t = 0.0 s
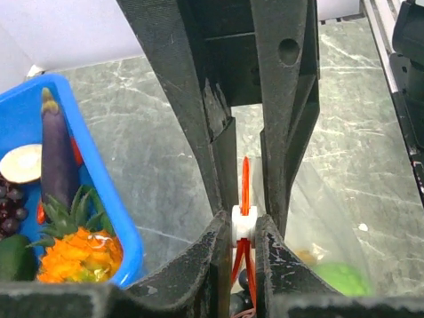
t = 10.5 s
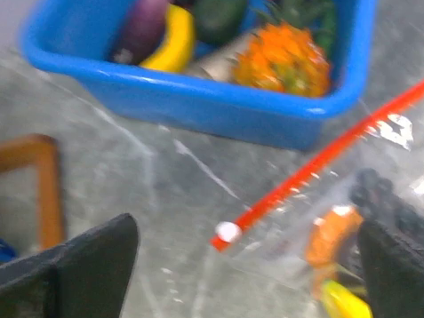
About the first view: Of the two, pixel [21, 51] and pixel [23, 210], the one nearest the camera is pixel [23, 210].
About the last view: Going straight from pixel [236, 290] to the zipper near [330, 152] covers 0.159 m.
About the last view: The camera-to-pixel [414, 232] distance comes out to 0.328 m.
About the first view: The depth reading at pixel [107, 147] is 0.652 m.
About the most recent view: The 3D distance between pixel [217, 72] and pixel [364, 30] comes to 0.160 m.
